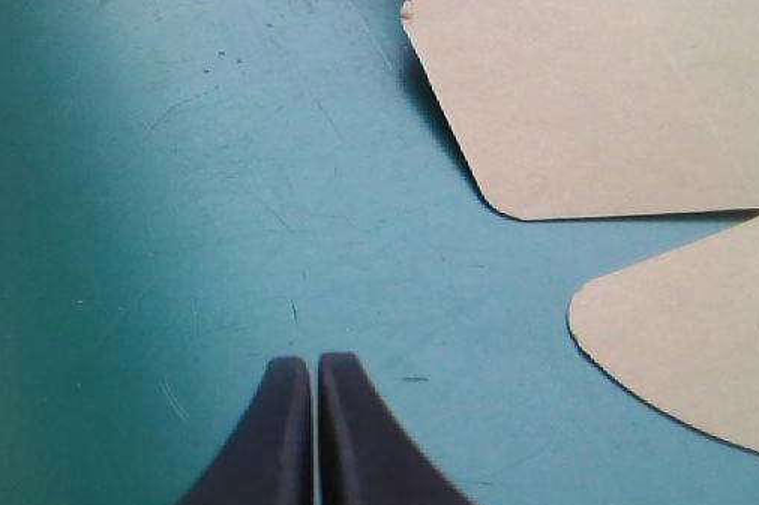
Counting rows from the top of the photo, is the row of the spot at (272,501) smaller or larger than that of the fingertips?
larger
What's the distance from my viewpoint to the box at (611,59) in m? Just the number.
0.298
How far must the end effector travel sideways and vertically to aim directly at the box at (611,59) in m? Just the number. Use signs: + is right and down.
+0.122, -0.025
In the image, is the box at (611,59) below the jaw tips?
no
